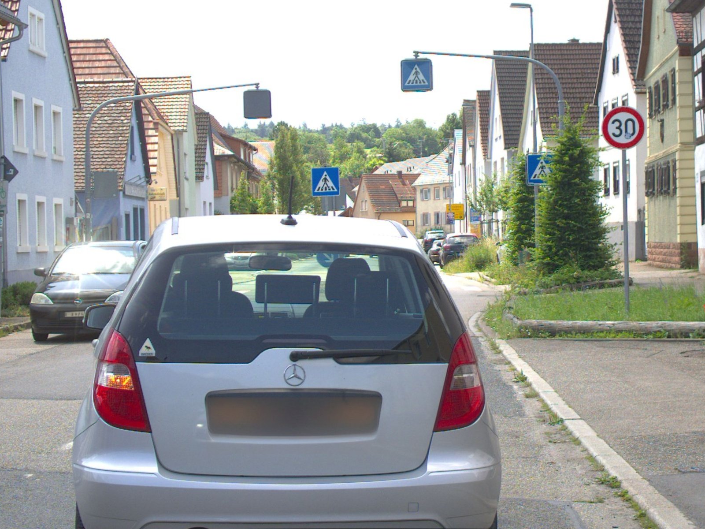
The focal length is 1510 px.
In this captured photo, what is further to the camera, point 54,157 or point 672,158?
point 672,158

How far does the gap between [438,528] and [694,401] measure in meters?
7.60

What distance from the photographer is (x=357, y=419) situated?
5.86 meters

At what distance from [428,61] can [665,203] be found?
46.2ft

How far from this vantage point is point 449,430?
595 cm

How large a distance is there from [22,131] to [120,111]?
1521cm

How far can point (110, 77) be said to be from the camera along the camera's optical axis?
53088 mm

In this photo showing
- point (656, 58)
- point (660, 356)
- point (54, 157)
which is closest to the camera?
point (660, 356)

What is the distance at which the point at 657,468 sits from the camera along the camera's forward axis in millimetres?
9634

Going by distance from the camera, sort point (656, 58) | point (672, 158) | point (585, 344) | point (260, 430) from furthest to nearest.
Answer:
point (656, 58) > point (672, 158) > point (585, 344) > point (260, 430)

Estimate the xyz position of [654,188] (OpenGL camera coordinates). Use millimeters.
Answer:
(11015, 2749, -54933)

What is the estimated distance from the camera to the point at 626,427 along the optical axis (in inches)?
455

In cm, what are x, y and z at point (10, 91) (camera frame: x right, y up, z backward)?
(-801, 403, -3548)

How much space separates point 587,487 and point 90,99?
121 ft

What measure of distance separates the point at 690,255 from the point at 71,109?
18259 millimetres

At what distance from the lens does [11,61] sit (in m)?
35.5

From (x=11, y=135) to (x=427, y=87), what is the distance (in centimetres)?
1085

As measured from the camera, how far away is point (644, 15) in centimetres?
5690

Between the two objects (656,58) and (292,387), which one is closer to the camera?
(292,387)

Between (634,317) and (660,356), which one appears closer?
(660,356)

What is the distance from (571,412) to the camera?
41.7 ft

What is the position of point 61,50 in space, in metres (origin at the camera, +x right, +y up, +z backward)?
(-7.89, 5.76, -41.00)

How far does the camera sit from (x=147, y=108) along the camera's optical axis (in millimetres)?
53886
